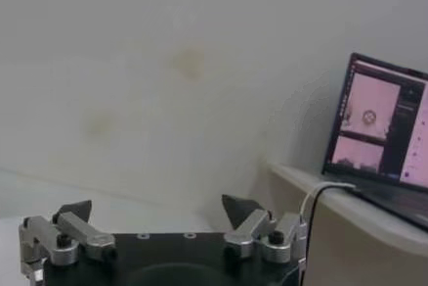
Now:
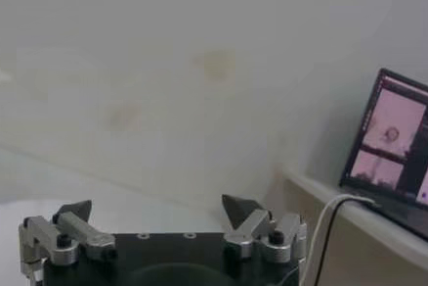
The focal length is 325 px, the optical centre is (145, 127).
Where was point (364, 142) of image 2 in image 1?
[343, 128]
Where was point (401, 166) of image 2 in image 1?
[381, 149]
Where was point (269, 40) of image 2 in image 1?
[239, 36]
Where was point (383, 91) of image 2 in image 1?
[356, 75]
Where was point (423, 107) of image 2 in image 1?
[397, 87]
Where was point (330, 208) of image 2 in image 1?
[311, 197]
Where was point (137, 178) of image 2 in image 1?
[122, 185]
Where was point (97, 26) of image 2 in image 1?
[67, 38]
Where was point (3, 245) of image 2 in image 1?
out of view
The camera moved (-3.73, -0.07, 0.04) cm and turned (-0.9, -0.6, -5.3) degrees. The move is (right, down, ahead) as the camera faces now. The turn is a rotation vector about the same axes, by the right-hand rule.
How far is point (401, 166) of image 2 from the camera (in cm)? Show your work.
Same point in image 1: (381, 149)
Lens distortion: small
Without the rotation = (381, 149) rotated by (0.9, 0.6, 5.3) degrees = (383, 166)
Parallax in x = 383 − 401 = -18 px
Pixels from centre = 383 − 145 = 238 px
Depth = (focal length × move right − pixels from centre × move ahead) / parallax = (325 × (-3.73) − 238 × 0.04) / (-18) = (-1212.25 − 9.52) / (-18) = -1221.77 / (-18) = 67.9 cm
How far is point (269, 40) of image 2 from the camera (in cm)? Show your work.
Same point in image 1: (239, 36)
Lens distortion: small
Without the rotation = (239, 36) rotated by (0.9, 0.6, 5.3) degrees = (251, 39)
Parallax in x = 251 − 269 = -18 px
Pixels from centre = 251 − 145 = 106 px
Depth = (focal length × move right − pixels from centre × move ahead) / parallax = (325 × (-3.73) − 106 × 0.04) / (-18) = (-1212.25 − 4.24) / (-18) = -1216.49 / (-18) = 67.6 cm
